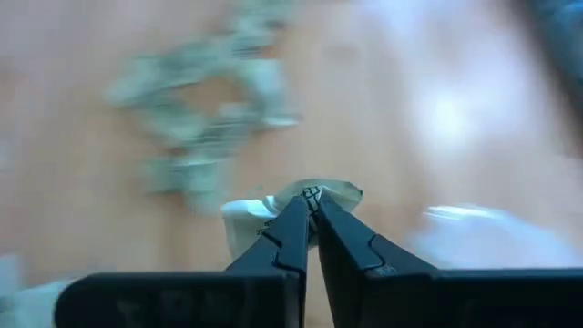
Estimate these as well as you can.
**What is the depth value of the spot at (166, 137)? In centimetres, please.**
18.1

**Give me the range from the camera to the spot at (165, 124). In centimetres, please.**
18.2

**From the camera, how far is the spot at (443, 212)? In centimetres, please.**
22.4

**Estimate the distance from the camera to the spot at (204, 242). In centimetres, please.**
16.6

**Estimate the distance that separates the spot at (166, 137) and the spot at (165, 124). In centimetres, please.**
0.8

